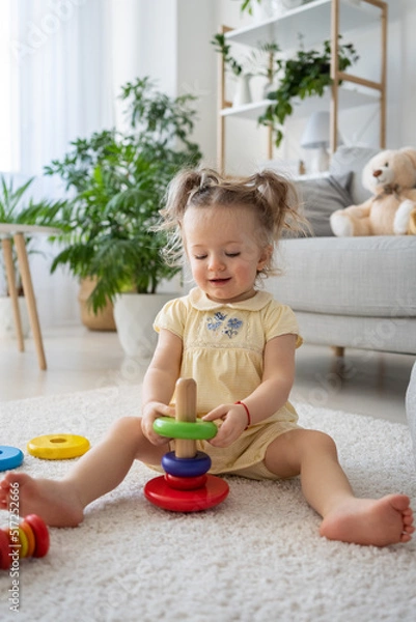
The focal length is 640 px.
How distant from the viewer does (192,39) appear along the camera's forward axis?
4039mm

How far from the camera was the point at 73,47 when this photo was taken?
3.69 metres

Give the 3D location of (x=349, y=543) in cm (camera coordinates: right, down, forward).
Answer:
(16, 27, 74)

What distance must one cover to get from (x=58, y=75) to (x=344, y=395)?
8.98 feet

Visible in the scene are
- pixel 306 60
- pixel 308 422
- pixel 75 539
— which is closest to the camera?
pixel 75 539

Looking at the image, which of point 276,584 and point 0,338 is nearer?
point 276,584

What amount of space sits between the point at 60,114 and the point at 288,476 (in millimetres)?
3181

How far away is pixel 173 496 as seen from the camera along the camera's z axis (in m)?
0.83

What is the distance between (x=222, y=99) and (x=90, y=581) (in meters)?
3.26

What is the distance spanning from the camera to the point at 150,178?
2.54 m

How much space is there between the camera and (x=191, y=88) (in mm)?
4039

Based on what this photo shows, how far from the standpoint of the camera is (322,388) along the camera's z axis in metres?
1.84

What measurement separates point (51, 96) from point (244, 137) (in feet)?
3.85

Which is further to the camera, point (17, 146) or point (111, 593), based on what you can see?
point (17, 146)

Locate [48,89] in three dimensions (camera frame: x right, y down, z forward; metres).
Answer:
(-0.90, -1.25, 3.59)

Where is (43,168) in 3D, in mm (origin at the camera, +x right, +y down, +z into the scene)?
(-881, -762, 3406)

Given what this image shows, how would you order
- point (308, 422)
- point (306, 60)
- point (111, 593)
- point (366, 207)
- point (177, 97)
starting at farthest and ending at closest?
point (177, 97)
point (306, 60)
point (366, 207)
point (308, 422)
point (111, 593)

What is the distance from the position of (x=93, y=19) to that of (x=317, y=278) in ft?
9.23

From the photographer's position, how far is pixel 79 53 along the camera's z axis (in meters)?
3.72

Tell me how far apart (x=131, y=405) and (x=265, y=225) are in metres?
0.71

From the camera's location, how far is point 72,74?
369 centimetres

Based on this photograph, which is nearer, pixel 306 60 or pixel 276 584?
pixel 276 584

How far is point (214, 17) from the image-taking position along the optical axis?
4.12 meters
